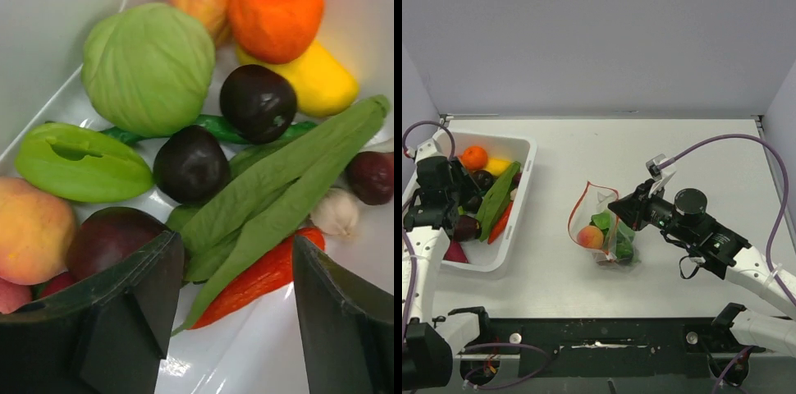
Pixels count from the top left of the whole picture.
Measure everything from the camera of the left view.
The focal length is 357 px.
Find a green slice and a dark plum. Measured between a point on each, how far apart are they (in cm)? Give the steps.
Green slice: pixel (83, 162), depth: about 26.2 cm
Dark plum: pixel (109, 239), depth: about 24.5 cm
Difference in the image plane: about 6.1 cm
Depth difference = 26.2 - 24.5 = 1.7 cm
Distance = sqrt(difference in the image plane^2 + depth difference^2) = sqrt(6.1^2 + 1.7^2) = 6.3 cm
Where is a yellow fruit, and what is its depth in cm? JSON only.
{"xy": [316, 78], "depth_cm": 31.2}
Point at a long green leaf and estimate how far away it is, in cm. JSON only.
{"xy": [277, 181], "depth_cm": 28.9}
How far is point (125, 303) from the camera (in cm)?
8.3
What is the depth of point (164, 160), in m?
0.278
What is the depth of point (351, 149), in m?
0.310
